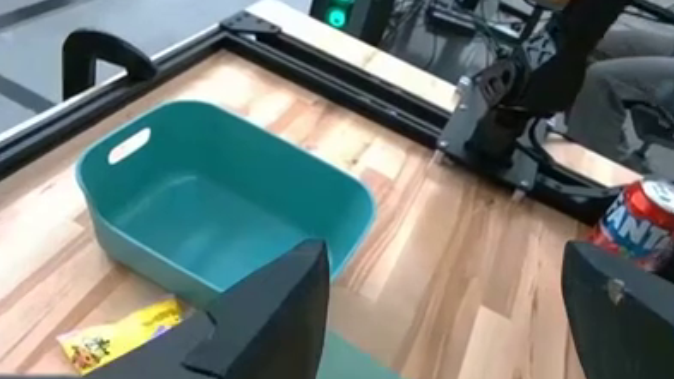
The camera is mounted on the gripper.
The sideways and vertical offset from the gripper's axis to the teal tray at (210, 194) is 19cm to the left and 14cm down.
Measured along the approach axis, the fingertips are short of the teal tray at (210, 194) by 37cm.
